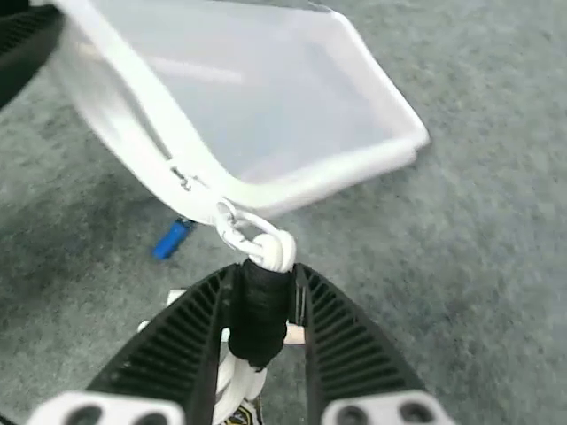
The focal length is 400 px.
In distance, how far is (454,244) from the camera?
0.940ft

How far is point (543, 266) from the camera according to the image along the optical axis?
288 millimetres

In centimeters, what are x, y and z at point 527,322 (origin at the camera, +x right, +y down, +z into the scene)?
(16.4, 7.6, 27.8)

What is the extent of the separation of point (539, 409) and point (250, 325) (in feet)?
0.80

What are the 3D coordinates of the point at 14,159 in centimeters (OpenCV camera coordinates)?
(-19.1, -3.7, 27.6)

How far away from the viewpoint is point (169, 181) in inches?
5.96

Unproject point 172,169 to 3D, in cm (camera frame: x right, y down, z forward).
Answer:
(-4.5, -1.6, 15.0)

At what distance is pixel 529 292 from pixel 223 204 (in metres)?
0.25

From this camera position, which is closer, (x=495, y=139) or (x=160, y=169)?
(x=160, y=169)

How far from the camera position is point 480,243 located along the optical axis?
288 mm

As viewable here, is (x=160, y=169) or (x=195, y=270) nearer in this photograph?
(x=160, y=169)

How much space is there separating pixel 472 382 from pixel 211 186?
228mm

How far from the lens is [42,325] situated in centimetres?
25.4

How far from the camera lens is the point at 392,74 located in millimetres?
313

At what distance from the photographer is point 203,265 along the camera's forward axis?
270mm

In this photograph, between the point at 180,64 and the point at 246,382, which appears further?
the point at 180,64

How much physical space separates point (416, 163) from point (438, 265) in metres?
0.08

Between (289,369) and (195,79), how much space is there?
20.6 centimetres

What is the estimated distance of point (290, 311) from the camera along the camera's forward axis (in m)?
0.13

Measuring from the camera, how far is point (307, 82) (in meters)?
0.30

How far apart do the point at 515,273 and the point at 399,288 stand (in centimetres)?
8.5
